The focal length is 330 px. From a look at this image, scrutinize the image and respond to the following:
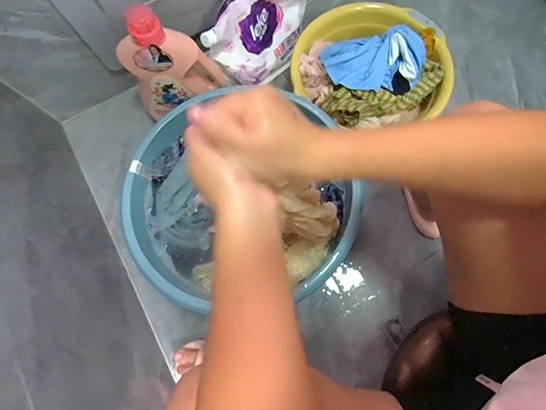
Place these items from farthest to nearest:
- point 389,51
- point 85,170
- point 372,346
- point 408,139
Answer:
point 85,170, point 372,346, point 389,51, point 408,139

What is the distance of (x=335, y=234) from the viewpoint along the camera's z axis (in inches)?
25.71

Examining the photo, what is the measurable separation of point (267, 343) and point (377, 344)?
0.581 metres

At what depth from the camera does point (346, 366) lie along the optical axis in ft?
2.413

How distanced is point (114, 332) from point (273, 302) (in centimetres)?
47.5

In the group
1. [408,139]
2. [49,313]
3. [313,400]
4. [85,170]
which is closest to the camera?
[313,400]

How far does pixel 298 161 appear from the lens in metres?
0.297

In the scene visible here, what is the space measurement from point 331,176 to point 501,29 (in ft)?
3.275

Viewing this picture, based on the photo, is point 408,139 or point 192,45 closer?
point 408,139

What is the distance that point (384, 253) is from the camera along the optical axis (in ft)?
2.552

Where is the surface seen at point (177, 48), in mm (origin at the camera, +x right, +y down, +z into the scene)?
(-187, -314, 667)

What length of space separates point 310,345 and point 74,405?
0.423m

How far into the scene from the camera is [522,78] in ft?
2.821

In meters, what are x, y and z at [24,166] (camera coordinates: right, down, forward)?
(-0.454, -0.074, 0.663)

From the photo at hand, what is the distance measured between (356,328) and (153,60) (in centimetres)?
70.5

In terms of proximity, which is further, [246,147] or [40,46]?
[40,46]

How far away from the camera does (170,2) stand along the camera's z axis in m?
0.789

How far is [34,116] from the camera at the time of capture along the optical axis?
80.6 centimetres

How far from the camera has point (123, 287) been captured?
75.6 cm

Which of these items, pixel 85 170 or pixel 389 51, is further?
pixel 85 170

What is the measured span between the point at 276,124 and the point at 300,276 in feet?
1.319

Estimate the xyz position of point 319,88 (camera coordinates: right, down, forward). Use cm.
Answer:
(11.2, -27.4, 75.8)

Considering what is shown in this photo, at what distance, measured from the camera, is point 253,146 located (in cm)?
28.0
